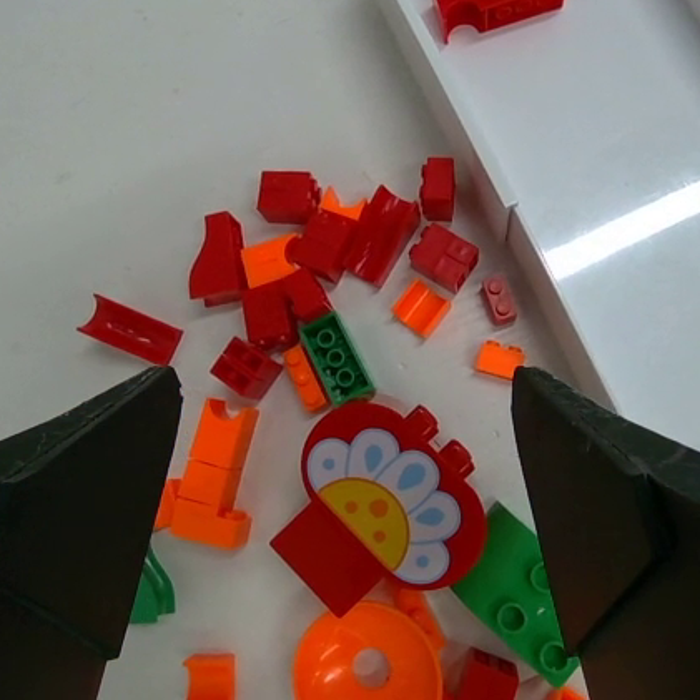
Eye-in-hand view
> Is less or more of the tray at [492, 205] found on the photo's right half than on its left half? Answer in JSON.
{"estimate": "more"}
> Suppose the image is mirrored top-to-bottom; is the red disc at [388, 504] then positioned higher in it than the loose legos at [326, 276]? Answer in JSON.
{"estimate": "yes"}
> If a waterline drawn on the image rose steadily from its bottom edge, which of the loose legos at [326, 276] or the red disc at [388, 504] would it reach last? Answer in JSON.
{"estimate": "the loose legos"}
